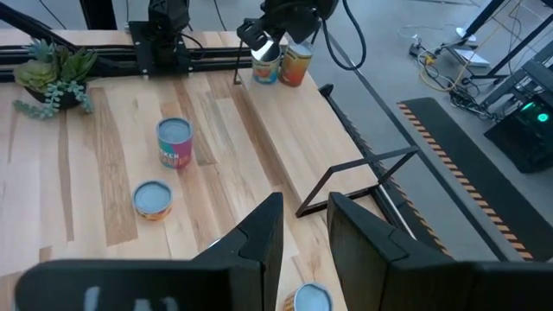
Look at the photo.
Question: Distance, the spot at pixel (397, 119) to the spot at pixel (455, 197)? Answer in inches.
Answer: 29.4 inches

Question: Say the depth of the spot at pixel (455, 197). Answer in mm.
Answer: 1961 millimetres

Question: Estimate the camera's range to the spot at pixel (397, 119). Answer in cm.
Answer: 232.8 centimetres

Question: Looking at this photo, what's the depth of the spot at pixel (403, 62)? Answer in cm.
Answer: 294.8 centimetres

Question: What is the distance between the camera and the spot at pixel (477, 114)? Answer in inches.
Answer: 107.7 inches

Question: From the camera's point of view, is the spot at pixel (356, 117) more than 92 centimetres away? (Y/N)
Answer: Y

